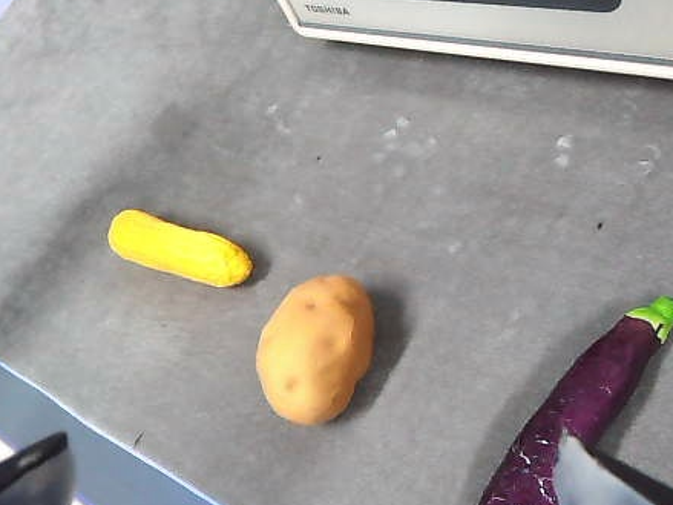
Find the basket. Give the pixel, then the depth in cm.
basket not visible
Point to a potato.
(313,347)
